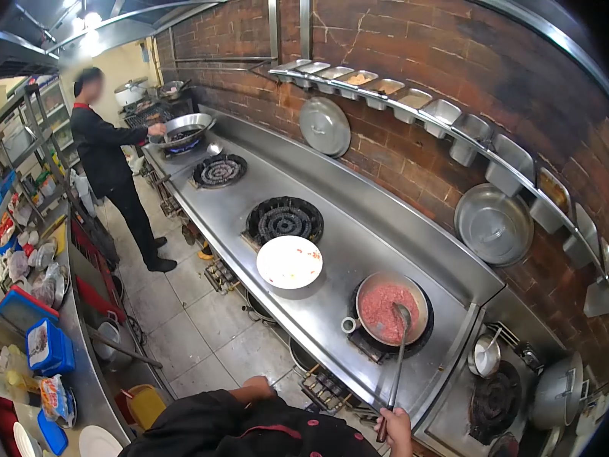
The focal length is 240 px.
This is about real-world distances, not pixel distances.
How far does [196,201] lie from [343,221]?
742mm

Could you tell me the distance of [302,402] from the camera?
1.12 m

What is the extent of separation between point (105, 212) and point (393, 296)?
2964mm

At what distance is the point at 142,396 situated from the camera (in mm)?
741

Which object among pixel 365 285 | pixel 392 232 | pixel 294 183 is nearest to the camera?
pixel 365 285

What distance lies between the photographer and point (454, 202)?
74.3cm

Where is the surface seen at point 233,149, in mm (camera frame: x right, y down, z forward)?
(-487, -555, 1509)

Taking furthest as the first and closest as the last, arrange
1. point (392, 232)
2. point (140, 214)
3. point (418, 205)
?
1. point (140, 214)
2. point (392, 232)
3. point (418, 205)

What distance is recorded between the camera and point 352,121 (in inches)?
35.45

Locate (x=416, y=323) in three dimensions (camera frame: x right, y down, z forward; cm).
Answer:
(39.1, 32.0, 69.5)

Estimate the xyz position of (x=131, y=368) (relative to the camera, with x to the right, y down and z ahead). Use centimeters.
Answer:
(-105.0, 85.3, 94.3)

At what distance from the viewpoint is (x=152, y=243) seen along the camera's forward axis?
155.8cm

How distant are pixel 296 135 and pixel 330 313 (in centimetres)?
92.4

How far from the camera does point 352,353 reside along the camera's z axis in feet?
2.18

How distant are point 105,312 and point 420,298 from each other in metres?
1.76

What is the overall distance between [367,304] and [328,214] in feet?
1.55

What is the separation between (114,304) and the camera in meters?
1.09

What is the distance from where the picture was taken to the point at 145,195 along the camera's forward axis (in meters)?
2.24

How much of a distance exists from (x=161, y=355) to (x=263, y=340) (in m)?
0.74

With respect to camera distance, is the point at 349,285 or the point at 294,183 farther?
the point at 294,183

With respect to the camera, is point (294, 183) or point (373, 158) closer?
point (373, 158)

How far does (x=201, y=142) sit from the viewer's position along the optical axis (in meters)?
1.53
